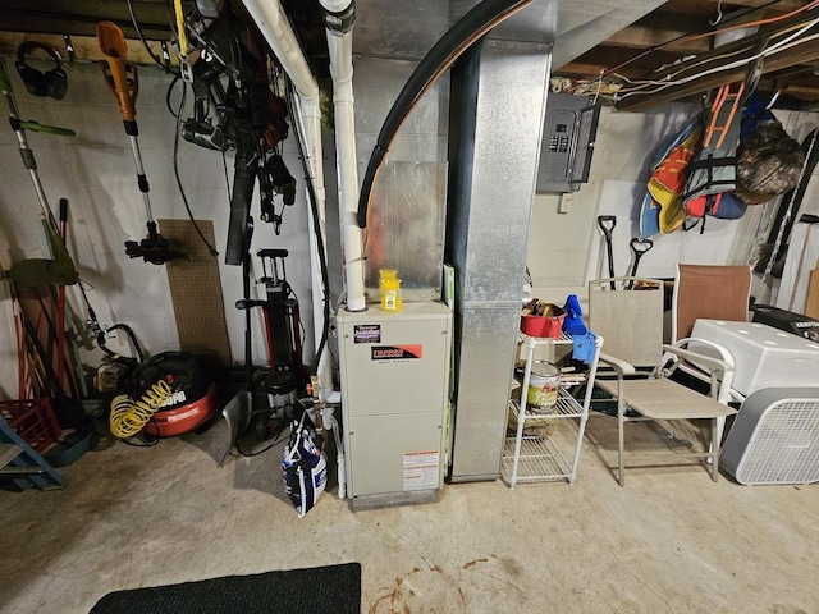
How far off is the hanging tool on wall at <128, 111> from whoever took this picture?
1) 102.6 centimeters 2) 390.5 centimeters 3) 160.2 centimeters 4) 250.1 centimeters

3

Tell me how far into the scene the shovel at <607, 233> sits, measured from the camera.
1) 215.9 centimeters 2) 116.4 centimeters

1

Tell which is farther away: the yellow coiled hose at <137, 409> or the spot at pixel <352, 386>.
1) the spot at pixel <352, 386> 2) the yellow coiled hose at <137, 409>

2

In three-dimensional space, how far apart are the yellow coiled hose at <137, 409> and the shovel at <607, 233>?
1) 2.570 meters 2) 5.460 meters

1

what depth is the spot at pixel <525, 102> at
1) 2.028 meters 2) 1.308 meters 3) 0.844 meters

2

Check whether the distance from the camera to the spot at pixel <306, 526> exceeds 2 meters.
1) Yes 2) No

2

